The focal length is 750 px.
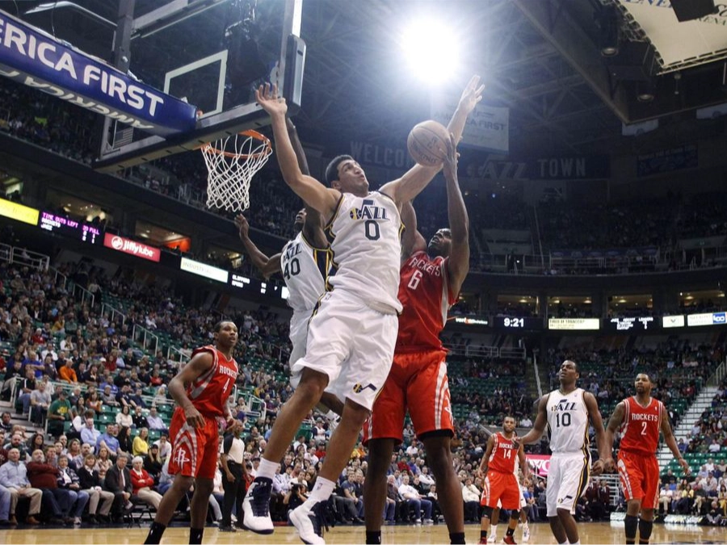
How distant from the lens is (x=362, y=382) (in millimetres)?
3848

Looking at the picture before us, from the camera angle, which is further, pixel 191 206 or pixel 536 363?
pixel 536 363

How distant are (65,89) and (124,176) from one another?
2035 centimetres

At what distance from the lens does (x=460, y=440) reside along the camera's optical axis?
2515cm

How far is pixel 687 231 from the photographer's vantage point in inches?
1395

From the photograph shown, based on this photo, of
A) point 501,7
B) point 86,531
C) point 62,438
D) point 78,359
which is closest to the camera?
point 86,531

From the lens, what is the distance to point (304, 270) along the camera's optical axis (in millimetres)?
5811

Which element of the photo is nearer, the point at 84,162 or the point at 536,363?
the point at 84,162

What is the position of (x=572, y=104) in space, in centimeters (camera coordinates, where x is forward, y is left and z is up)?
(3370, -937, 754)

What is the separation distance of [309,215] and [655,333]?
3400 centimetres

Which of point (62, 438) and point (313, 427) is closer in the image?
point (62, 438)

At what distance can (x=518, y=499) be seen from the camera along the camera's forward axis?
1087 cm

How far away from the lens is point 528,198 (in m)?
39.5

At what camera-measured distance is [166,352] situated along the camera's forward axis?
74.9 feet

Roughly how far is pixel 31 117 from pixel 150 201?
4.71 metres

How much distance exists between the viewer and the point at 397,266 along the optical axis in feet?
13.7

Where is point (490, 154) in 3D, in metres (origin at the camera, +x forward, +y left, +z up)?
(38.53, -6.53, 6.05)

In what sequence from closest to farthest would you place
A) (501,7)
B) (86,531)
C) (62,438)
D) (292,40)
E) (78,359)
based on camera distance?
(292,40), (86,531), (62,438), (78,359), (501,7)

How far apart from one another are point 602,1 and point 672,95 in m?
1.79

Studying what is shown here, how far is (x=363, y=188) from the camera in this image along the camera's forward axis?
14.6ft

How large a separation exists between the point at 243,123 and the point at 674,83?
769 cm

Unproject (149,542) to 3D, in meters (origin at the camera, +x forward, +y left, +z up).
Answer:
(5.07, 1.45, -1.83)

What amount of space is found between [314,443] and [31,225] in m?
11.8
